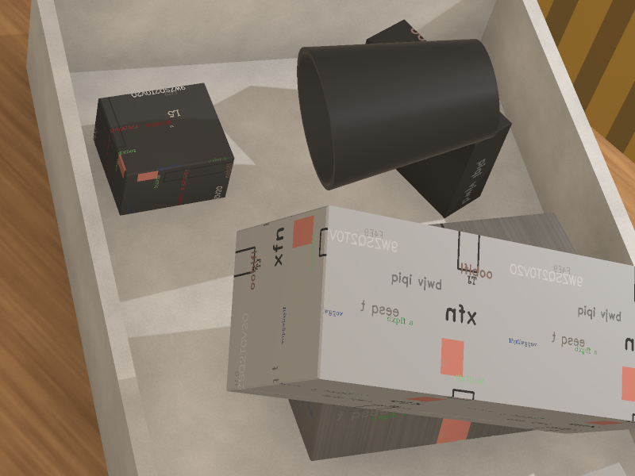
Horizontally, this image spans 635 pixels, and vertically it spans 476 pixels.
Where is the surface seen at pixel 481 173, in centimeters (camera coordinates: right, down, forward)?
(9.6, -3.8, 100.2)

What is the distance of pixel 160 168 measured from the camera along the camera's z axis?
37.40 inches

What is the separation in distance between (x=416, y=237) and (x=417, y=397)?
7.3 centimetres

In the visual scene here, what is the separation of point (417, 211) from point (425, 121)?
11.5 centimetres

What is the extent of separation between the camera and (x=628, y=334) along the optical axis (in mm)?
820

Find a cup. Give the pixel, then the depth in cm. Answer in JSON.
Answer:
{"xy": [393, 104], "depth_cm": 90.3}

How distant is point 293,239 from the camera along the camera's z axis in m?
0.753

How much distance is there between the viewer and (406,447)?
0.894 m

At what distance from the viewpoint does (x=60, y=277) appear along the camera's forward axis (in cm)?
94.5

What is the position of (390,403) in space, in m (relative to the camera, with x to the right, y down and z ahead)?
(0.034, 0.077, 0.795)

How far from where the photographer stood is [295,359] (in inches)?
28.96

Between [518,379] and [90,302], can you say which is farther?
[90,302]

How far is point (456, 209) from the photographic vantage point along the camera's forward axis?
1018 millimetres

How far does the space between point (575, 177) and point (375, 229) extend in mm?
274

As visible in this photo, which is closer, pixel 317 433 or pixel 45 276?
pixel 317 433

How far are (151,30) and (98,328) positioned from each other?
226 mm

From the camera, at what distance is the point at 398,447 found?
89.2cm

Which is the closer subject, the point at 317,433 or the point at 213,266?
the point at 317,433
